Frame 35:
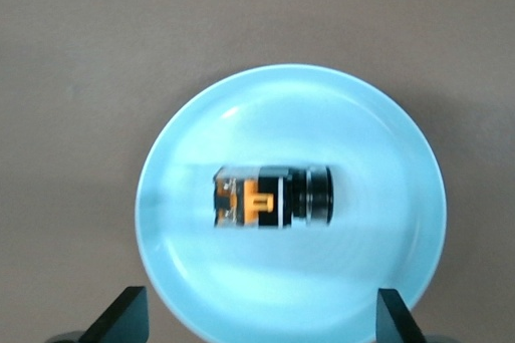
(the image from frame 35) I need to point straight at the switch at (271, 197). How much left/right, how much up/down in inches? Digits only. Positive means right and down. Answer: (0.1, -1.5)
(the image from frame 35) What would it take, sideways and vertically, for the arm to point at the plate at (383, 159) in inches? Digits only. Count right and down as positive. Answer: (2.7, -2.3)
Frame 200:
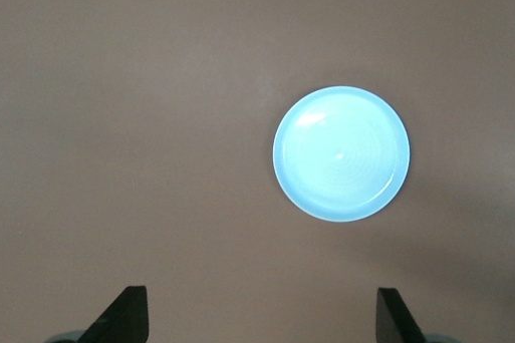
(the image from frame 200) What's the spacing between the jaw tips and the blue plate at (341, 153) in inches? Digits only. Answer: 15.6
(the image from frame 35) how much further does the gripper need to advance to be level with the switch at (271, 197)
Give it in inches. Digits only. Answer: 2.1
